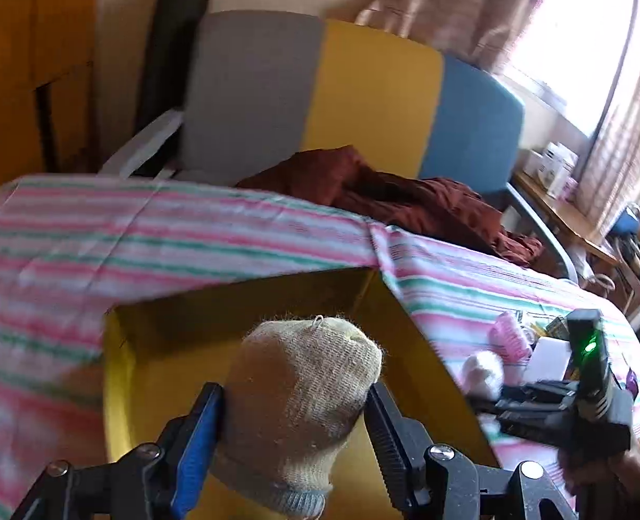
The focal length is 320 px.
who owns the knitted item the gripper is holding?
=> i can't tell who owns it from the photo.
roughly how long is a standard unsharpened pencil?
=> about 19 cm
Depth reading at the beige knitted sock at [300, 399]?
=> Roughly 0.107 m
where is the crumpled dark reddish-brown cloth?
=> it's at the far edge of the striped bedding, in front of the chair-like backrest.
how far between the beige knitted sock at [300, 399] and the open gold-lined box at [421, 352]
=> Roughly 0.215 m
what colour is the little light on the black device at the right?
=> green
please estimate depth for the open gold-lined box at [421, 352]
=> Roughly 0.290 m
